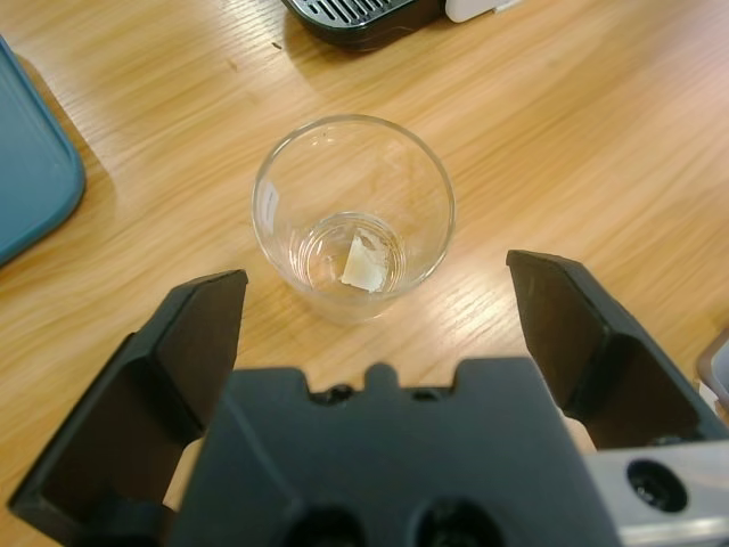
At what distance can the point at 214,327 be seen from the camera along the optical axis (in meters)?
0.097

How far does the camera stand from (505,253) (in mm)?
210

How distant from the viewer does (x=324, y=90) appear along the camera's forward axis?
0.725ft

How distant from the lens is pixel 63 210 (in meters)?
0.184

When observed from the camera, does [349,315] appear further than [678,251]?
No

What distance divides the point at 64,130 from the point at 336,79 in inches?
6.49

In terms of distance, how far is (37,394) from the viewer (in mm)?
171

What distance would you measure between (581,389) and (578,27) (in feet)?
0.993

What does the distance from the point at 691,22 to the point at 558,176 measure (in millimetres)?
216

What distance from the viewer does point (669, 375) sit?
0.063 m

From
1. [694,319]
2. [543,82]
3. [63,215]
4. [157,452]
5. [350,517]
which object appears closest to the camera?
[350,517]

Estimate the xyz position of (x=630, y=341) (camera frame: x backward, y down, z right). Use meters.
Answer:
(-0.070, 0.010, 0.054)

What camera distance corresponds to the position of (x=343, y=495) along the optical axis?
0.041 meters

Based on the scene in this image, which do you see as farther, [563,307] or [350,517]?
[563,307]

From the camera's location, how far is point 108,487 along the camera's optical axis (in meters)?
0.062

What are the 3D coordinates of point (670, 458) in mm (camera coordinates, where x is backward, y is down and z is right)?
(-47, 23, 43)

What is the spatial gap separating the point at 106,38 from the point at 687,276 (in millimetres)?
413

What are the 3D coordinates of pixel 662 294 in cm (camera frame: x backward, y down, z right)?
(-21.5, -0.1, 18.6)

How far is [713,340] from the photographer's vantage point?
211 millimetres

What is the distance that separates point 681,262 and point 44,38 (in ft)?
1.471

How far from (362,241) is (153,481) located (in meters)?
0.155

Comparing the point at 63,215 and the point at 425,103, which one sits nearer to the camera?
the point at 63,215

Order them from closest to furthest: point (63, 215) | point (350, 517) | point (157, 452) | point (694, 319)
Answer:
point (350, 517), point (157, 452), point (63, 215), point (694, 319)
